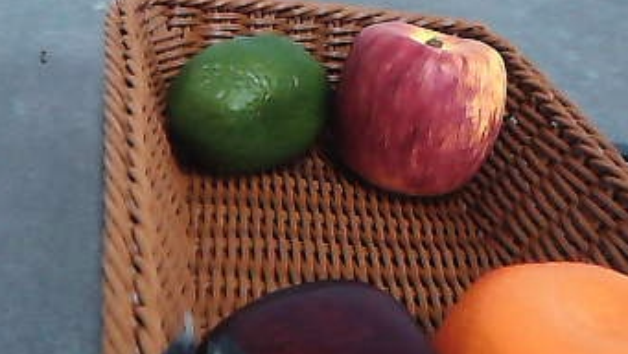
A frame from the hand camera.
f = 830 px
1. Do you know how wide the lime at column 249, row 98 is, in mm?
roughly 71 millimetres
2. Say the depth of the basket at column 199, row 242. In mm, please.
roughly 325 millimetres
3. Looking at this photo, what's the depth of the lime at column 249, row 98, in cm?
roughly 33.6 centimetres
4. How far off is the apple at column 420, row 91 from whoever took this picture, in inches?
roughly 13.1 inches
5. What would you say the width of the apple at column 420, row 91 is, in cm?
roughly 6.8 centimetres
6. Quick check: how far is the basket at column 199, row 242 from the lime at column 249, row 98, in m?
roughly 0.061 metres
